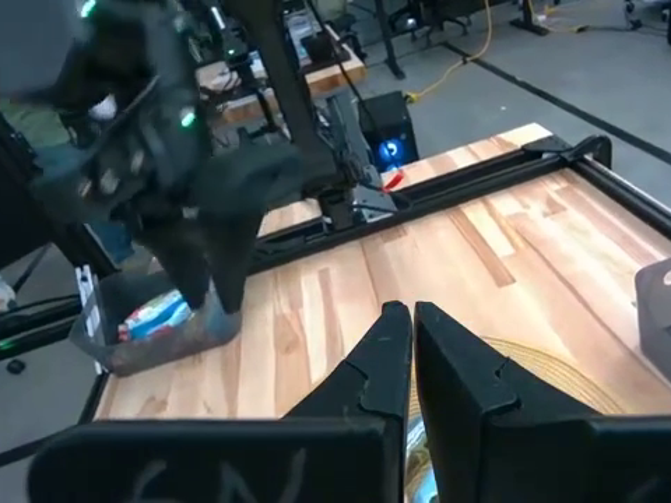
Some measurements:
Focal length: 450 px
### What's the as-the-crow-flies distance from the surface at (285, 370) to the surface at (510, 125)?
263.0 centimeters

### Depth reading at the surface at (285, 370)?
53.7 centimeters

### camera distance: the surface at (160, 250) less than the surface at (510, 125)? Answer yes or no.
Yes

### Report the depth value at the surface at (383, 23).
446.0 centimeters

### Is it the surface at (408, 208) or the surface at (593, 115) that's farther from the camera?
The surface at (593, 115)

